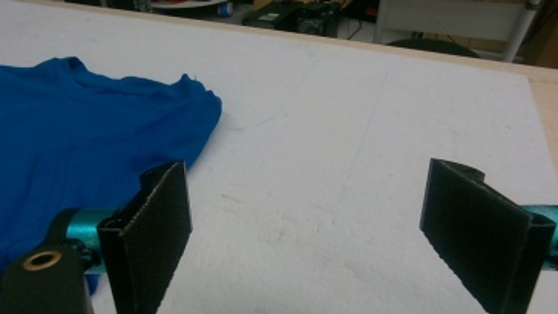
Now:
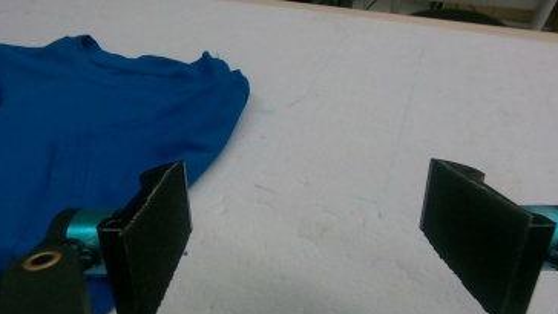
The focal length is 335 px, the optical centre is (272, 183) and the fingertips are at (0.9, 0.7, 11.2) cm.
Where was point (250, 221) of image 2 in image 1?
[215, 226]
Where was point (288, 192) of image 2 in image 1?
[252, 201]
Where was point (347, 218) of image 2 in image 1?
[303, 224]
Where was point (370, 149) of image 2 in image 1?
[329, 163]
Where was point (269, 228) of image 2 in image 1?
[231, 233]
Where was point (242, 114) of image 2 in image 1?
[214, 131]
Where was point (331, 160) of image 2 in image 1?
[294, 172]
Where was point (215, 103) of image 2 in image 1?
[189, 120]
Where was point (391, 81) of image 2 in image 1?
[355, 103]
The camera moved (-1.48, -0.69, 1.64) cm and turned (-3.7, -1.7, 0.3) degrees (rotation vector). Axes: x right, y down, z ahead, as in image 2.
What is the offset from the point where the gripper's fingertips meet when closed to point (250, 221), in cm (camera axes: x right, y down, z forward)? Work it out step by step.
Match in image 1: (215, 226)
Lens distortion: small
With the camera's turn undone = (215, 226) rotated by (3.7, 1.7, -0.3) degrees = (226, 204)
Disparity in x = 226 − 250 = -24 px
Pixels from centre = 226 − 272 = -46 px
Depth = (focal length × move right − pixels from centre × move ahead) / disparity = (335 × (-1.48) − (-46) × 1.64) / (-24) = (-495.8 − (-75.44)) / (-24) = -420.36 / (-24) = 17.5 cm
Right of the camera = (x − centre x) × depth / focal length = (250 − 272) × 17.5 / 335 = -1.1 cm
Down from the camera = (y − centre y) × depth / focal length = (221 − 183) × 17.5 / 335 = 2.0 cm
Offset = (right, down, depth) − fingertips = (-1.1, 2.0, 17.5) − (0.9, 0.7, 11.2) = (-2.0, 1.3, 6.3) cm
Between the fingers? no
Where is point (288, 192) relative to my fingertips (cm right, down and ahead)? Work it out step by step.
Match in image 1: (252, 201)
Lens distortion: small
With the camera's turn undone = (252, 201) rotated by (3.7, 1.7, -0.3) degrees = (262, 179)
Disparity in x = 262 − 288 = -26 px
Pixels from centre = 262 − 272 = -10 px
Depth = (focal length × move right − pixels from centre × move ahead) / disparity = (335 × (-1.48) − (-10) × 1.64) / (-26) = (-495.8 − (-16.4)) / (-26) = -479.4 / (-26) = 18.4 cm
Right of the camera = (x − centre x) × depth / focal length = (288 − 272) × 18.4 / 335 = 0.9 cm
Down from the camera = (y − centre y) × depth / focal length = (192 − 183) × 18.4 / 335 = 0.5 cm
Offset = (right, down, depth) − fingertips = (0.9, 0.5, 18.4) − (0.9, 0.7, 11.2) = (0.0, -0.2, 7.2) cm
Between the fingers? no
